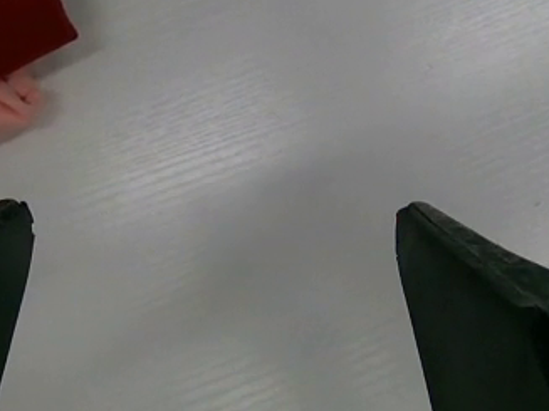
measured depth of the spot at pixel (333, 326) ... 0.309 metres
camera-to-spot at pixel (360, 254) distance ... 0.307 metres
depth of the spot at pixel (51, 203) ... 0.305 metres
